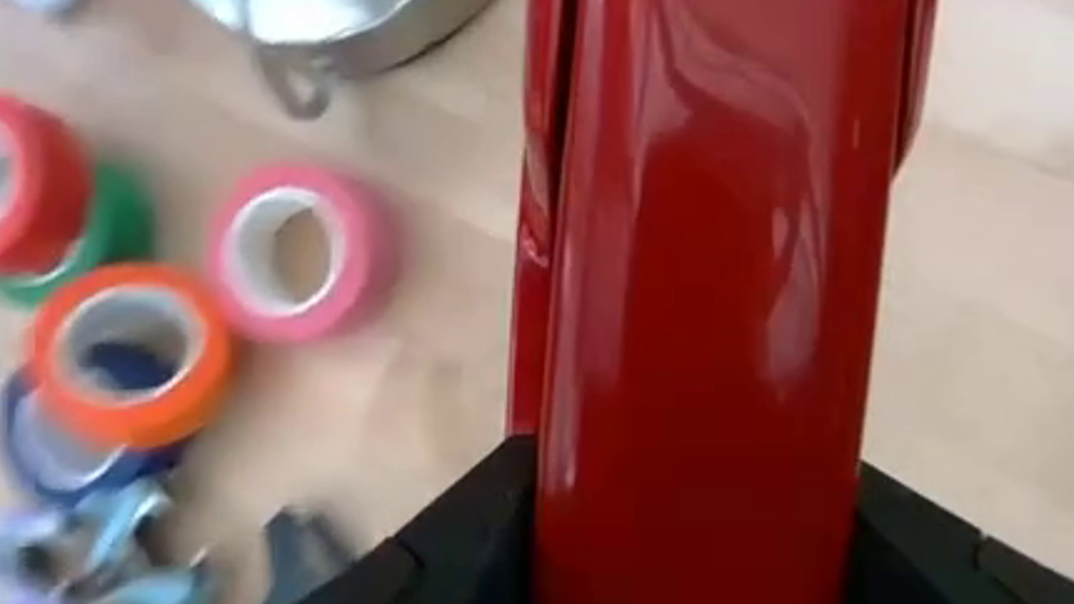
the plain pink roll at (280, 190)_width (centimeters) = 6.1
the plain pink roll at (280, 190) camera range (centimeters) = 27.9
